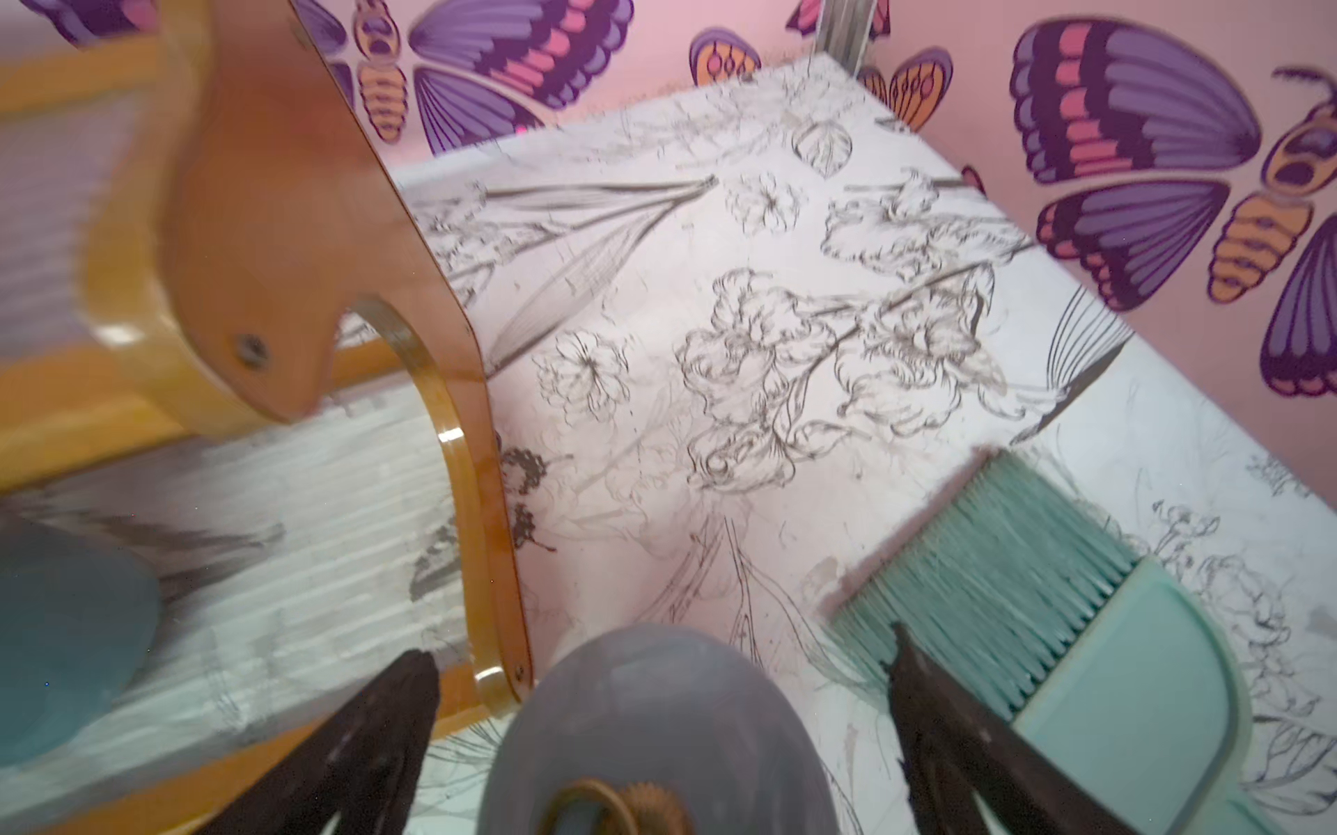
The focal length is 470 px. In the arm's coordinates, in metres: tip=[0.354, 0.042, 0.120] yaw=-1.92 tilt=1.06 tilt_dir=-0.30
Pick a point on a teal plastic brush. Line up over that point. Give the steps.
Teal plastic brush: at (1060, 624)
Where the gripper would land: (665, 686)
Gap right in the image ≈ 0.150 m
Gap up in the image ≈ 0.028 m
Image right, in the arm's axes = (cos(yaw), sin(yaw)) = (cos(-1.92), sin(-1.92)) = (-0.342, -0.940)
Image up, in the arm's axes = (-sin(yaw), cos(yaw)) = (0.940, -0.342)
Move = gap right * image right + gap up * image up = 0.150 * (-0.342, -0.940) + 0.028 * (0.940, -0.342) = (-0.025, -0.151) m
Goal = tip + move = (0.354, 0.042) + (-0.025, -0.151) = (0.329, -0.109) m
Distance to move = sqrt((-0.025)^2 + (-0.151)^2) = 0.153 m
Lined up before the move (within 0.02 m)? 0.153 >= 0.02, so no
